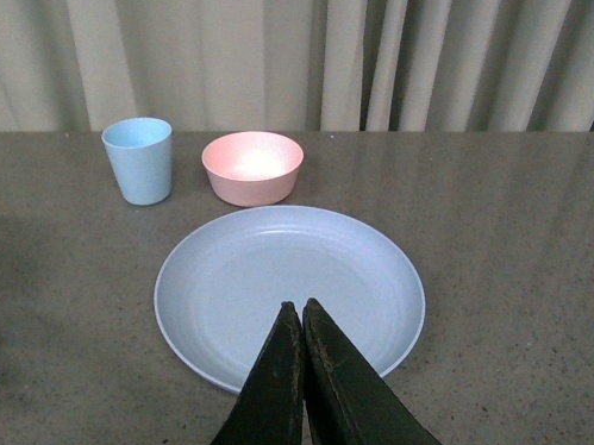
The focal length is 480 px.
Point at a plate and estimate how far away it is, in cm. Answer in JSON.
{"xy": [225, 281], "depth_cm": 43.8}
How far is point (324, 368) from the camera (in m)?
0.077
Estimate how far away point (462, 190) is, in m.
0.589
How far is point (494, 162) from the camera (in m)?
0.655
